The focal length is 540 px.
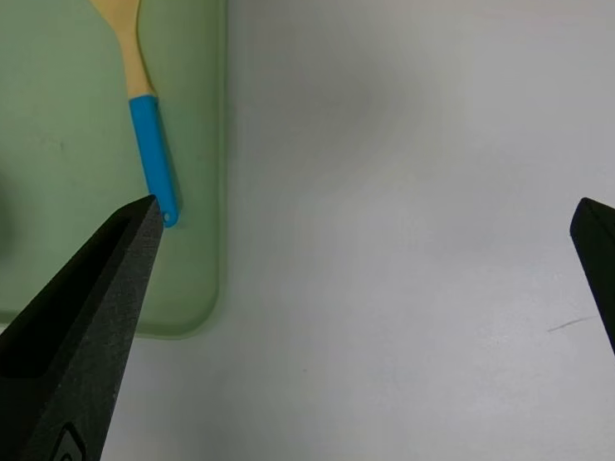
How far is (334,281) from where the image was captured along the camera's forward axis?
31.9 centimetres

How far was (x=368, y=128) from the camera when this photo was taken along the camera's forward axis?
12.14 inches

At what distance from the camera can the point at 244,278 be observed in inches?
12.91

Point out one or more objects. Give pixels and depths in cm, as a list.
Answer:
- spoon (135, 62): 31.8 cm

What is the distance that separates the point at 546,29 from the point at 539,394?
0.20 meters

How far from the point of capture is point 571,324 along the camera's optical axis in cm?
29.8

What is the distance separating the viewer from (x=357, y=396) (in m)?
0.32

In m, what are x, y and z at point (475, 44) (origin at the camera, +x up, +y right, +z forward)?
(0.102, 0.093, 0.295)

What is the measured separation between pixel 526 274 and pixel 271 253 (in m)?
0.15

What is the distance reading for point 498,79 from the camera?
295 millimetres

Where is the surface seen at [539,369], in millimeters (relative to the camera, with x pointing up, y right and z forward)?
(-80, 133, 303)

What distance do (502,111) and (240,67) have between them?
0.15 m

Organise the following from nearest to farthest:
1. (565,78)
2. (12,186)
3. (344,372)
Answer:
(565,78) → (344,372) → (12,186)

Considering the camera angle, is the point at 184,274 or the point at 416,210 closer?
the point at 416,210

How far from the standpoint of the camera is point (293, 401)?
0.33 m

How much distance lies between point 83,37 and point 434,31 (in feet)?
0.68

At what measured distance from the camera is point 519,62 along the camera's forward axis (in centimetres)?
29.2
